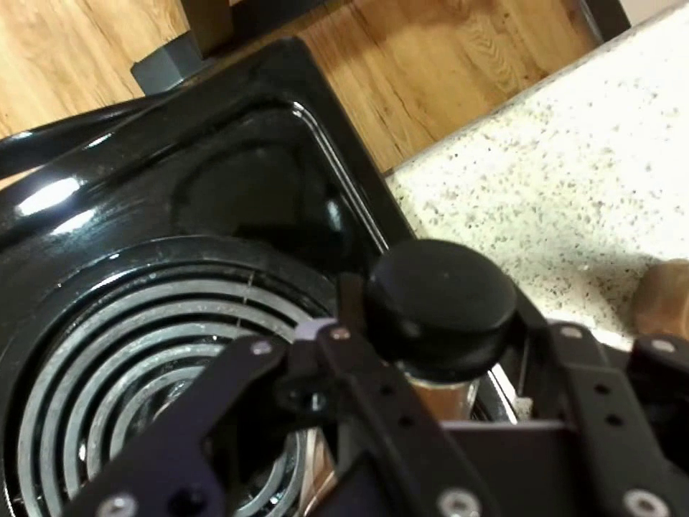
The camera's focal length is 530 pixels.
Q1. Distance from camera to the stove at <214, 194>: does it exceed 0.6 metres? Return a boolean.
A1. false

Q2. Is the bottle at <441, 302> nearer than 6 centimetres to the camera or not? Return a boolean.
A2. false

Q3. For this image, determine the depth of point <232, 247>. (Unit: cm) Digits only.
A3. 29.4

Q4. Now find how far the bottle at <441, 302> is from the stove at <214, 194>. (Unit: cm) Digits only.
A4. 18.5

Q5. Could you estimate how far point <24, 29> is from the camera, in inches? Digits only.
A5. 41.9

